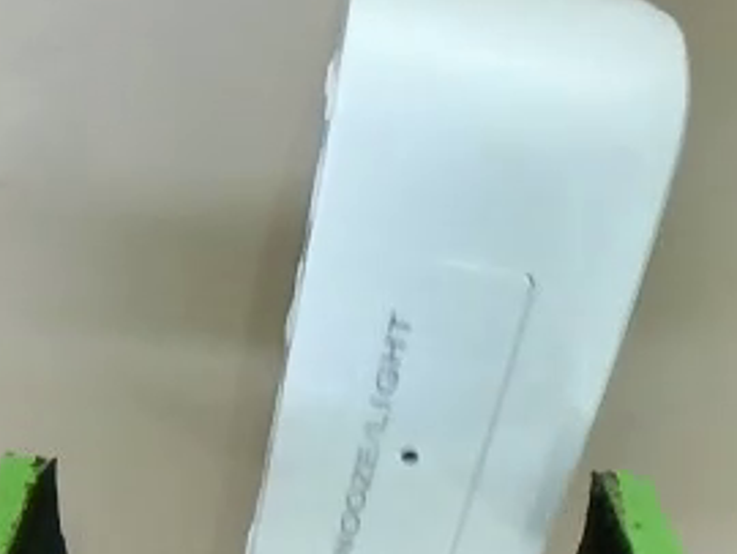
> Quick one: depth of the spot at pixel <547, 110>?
12.6 centimeters
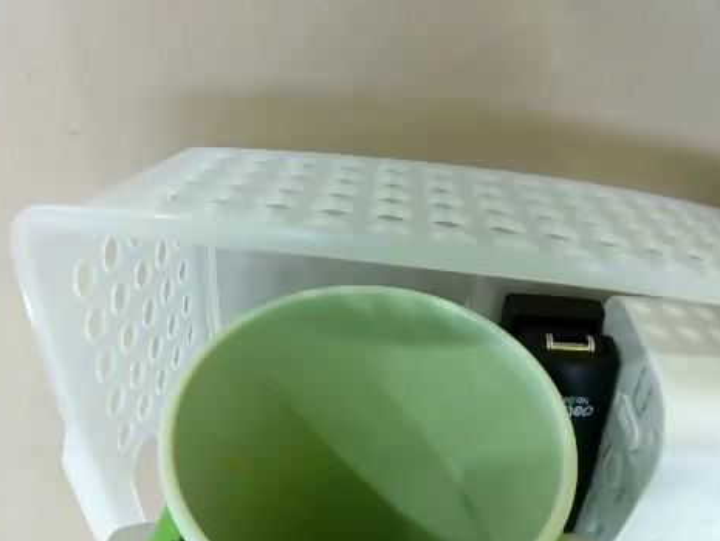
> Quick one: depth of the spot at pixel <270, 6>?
14.2 centimeters
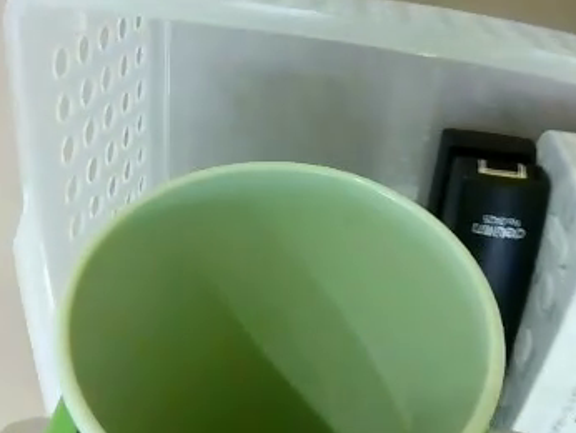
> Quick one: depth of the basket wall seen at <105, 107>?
16.4 centimeters
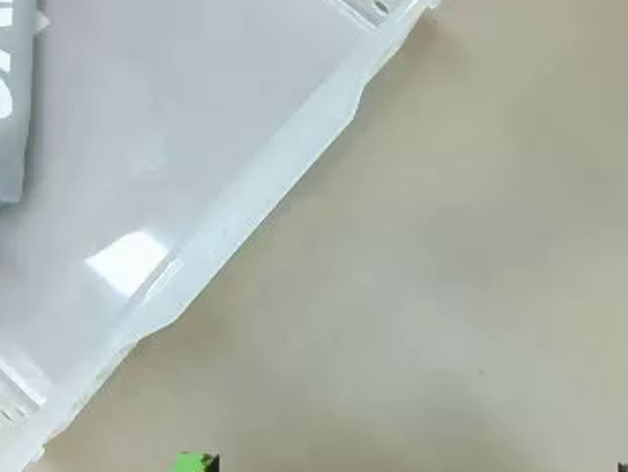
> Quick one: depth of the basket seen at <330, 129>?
20.6 centimeters
